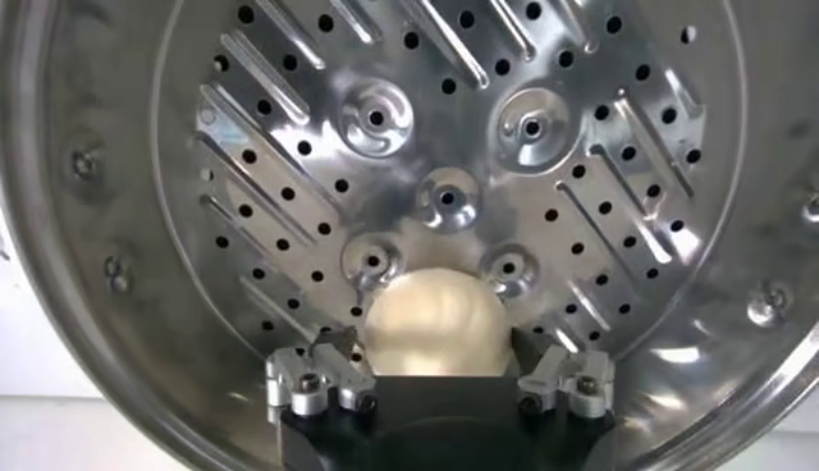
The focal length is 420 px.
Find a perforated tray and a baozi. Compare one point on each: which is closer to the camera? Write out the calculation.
Perforated tray: pixel (435, 141), depth ≈ 19.7 cm
Baozi: pixel (431, 324), depth ≈ 22.6 cm
Depths: 19.7 < 22.6
Answer: perforated tray
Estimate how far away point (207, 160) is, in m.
0.20
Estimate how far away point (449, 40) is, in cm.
17.9
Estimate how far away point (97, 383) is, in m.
0.16
